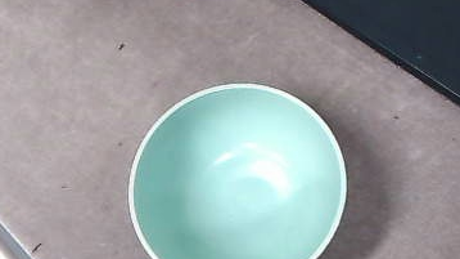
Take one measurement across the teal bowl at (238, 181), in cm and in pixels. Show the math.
Physical size ~ 11.7 cm
Opposite edges: (129, 189), (346, 189)
Size in pixels = 346 - 129 = 217 px
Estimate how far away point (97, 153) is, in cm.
41.0
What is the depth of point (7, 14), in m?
0.471
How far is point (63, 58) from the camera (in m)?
0.443
